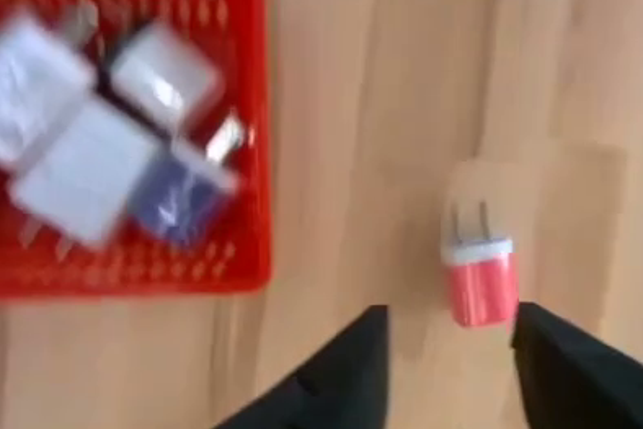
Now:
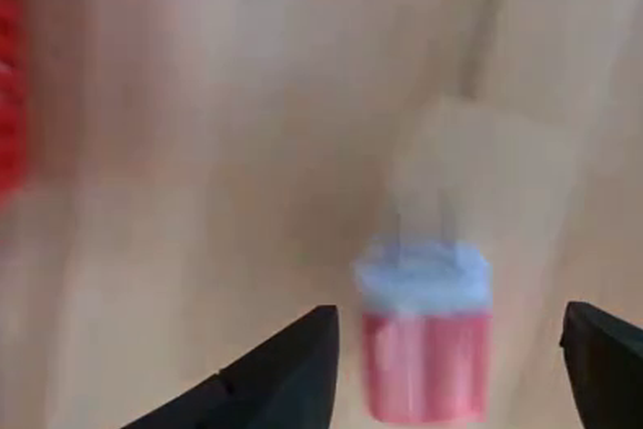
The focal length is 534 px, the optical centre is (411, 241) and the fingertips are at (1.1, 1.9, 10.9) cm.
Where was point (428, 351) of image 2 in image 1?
[486, 281]
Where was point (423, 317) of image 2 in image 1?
[480, 263]
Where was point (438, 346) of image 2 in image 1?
[491, 277]
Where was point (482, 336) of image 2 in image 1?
[512, 268]
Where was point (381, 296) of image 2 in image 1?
[455, 259]
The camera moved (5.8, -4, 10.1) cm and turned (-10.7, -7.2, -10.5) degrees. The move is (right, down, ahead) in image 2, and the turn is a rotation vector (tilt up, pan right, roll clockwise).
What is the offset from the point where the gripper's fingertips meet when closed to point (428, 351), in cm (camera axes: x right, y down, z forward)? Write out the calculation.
In image 1: (486, 281)
Lens distortion: small
Corrected for the turn = (486, 281) rotated by (10.7, 7.2, 10.5) degrees = (556, 201)
Disparity in y = 201 − 351 = -150 px
Pixels from centre = 201 − 241 = -40 px
Depth = (focal length × move down − pixels from centre × move ahead) / disparity = (534 × (-4) − (-40) × 10.1) / (-150) = (-2136 − (-404)) / (-150) = -1732 / (-150) = 11.5 cm
Right of the camera = (x − centre x) × depth / focal length = (428 − 411) × 11.5 / 534 = 0.4 cm
Down from the camera = (y − centre y) × depth / focal length = (351 − 241) × 11.5 / 534 = 2.4 cm
Offset = (right, down, depth) − fingertips = (0.4, 2.4, 11.5) − (1.1, 1.9, 10.9) = (-0.7, 0.5, 0.6) cm
Between the fingers? yes
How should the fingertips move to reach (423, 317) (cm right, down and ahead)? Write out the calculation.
In image 1: (480, 263)
Lens distortion: small
Corrected for the turn = (480, 263) rotated by (10.7, 7.2, 10.5) degrees = (554, 181)
Disparity in y = 181 − 317 = -136 px
Pixels from centre = 181 − 241 = -60 px
Depth = (focal length × move down − pixels from centre × move ahead) / disparity = (534 × (-4) − (-60) × 10.1) / (-136) = (-2136 − (-606)) / (-136) = -1530 / (-136) = 11.2 cm
Right of the camera = (x − centre x) × depth / focal length = (423 − 411) × 11.2 / 534 = 0.3 cm
Down from the camera = (y − centre y) × depth / focal length = (317 − 241) × 11.2 / 534 = 1.6 cm
Offset = (right, down, depth) − fingertips = (0.3, 1.6, 11.2) − (1.1, 1.9, 10.9) = (-0.8, -0.3, 0.3) cm
Between the fingers? yes
